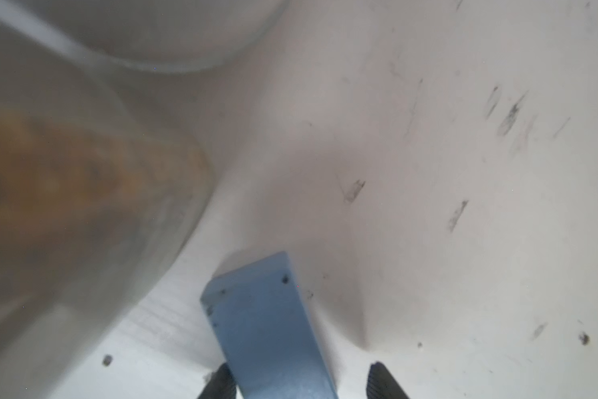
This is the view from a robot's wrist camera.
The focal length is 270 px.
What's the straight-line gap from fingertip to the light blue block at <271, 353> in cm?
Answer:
Roughly 1.9 centimetres.
